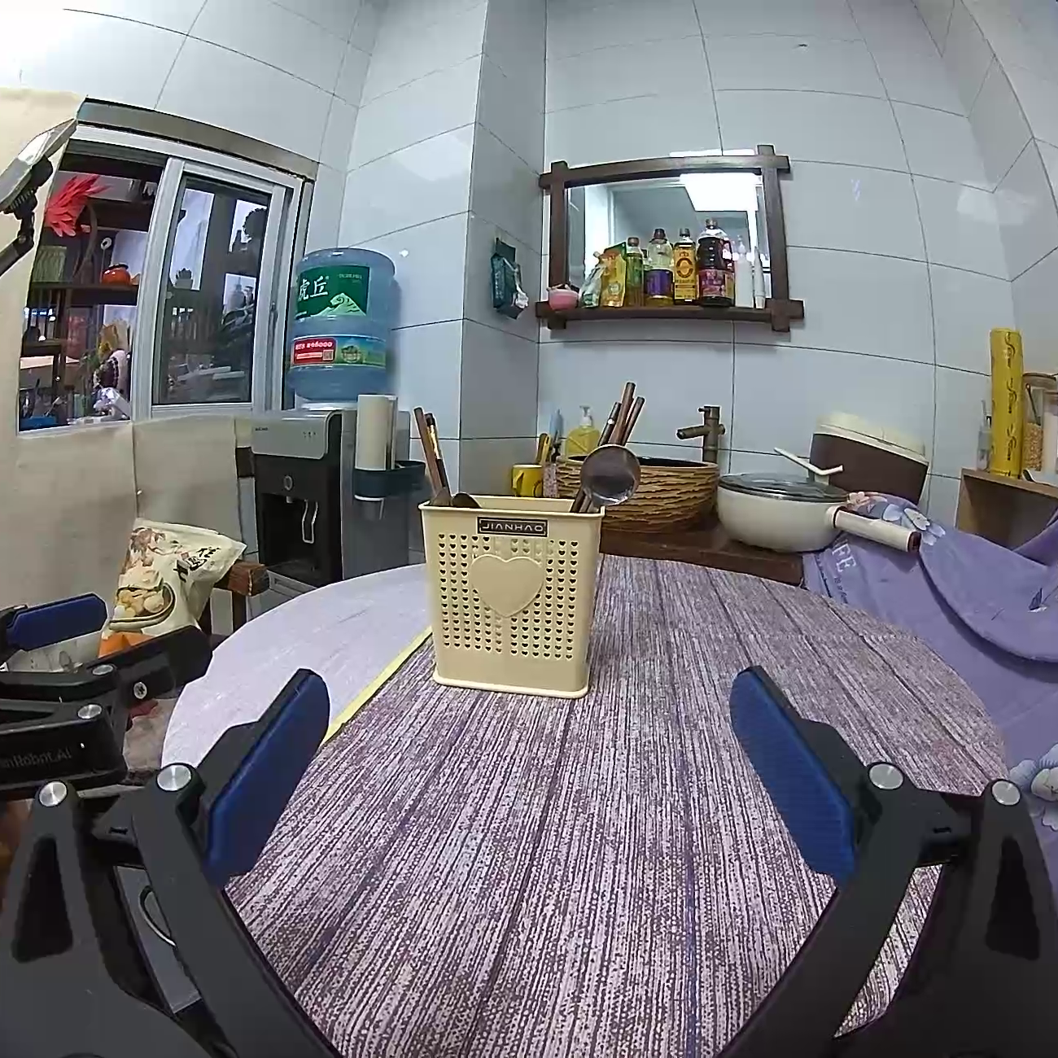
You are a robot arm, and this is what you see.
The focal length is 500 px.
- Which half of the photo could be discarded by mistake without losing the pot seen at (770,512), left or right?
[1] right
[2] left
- [2] left
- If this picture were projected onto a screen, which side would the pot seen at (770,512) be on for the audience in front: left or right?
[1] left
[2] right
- [2] right
